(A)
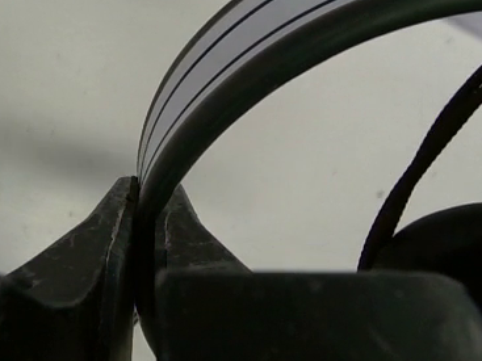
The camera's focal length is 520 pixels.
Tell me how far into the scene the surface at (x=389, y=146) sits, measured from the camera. Approx. 53.0 cm
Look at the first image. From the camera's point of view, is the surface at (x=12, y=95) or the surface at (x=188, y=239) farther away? The surface at (x=12, y=95)
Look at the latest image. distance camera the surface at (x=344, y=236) Approx. 49.1 cm
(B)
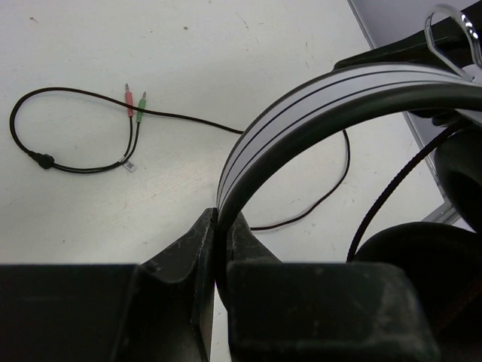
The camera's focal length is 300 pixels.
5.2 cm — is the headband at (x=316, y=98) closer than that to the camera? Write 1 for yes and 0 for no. 0
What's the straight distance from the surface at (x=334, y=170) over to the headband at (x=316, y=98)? Approx. 44.7 cm
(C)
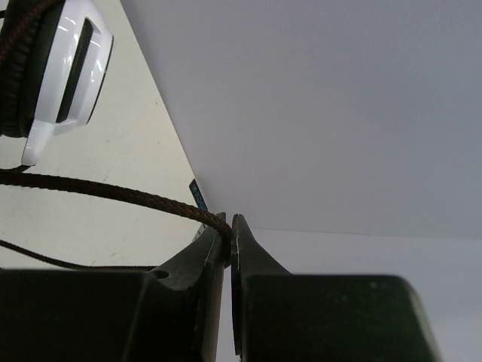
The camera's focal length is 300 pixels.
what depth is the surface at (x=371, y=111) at Approx. 51.8 cm
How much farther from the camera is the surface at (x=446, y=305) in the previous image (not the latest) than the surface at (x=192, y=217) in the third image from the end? 4.9 cm
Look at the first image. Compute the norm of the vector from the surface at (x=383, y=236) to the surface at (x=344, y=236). Approx. 27.4 cm
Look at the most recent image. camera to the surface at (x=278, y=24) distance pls Approx. 47.8 cm
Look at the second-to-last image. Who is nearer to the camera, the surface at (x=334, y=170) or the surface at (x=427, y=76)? The surface at (x=427, y=76)
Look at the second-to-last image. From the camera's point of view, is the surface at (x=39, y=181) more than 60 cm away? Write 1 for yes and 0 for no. 0
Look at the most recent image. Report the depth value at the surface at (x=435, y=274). Approx. 57.9 cm
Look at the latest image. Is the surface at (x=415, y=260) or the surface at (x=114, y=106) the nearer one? The surface at (x=114, y=106)
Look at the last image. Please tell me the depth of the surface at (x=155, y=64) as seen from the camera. Approx. 59.4 cm
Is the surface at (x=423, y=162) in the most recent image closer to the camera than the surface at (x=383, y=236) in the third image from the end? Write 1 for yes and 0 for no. 0
